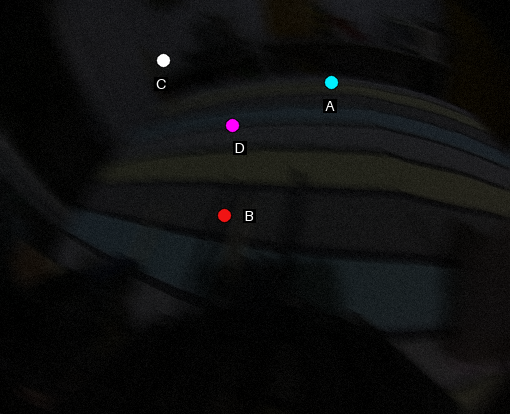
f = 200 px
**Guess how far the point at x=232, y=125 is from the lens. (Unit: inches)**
9.3 inches

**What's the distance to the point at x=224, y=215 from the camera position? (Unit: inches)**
6.2 inches

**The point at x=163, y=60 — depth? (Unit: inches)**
36.6 inches

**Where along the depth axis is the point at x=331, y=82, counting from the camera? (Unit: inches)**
10.7 inches

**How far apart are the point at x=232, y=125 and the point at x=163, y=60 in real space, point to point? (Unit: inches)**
51.6 inches

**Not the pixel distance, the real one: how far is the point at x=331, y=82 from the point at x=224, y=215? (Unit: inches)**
12.0 inches

